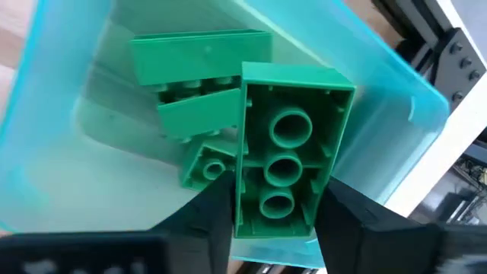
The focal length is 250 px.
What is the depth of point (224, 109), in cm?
14.0
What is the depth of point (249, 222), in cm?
9.5
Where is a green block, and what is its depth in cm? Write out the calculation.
Position in the image: (179, 56)
Edge pixels: (134, 61), (271, 48)
Size in the image = sqrt((271 - 134)^2 + (61 - 48)^2) = 138 px
True size: about 6.7 cm
Distance = focal length * true size / size in the image = 250 * 6.7 / 138 = 12.1 cm
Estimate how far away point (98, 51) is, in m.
0.12
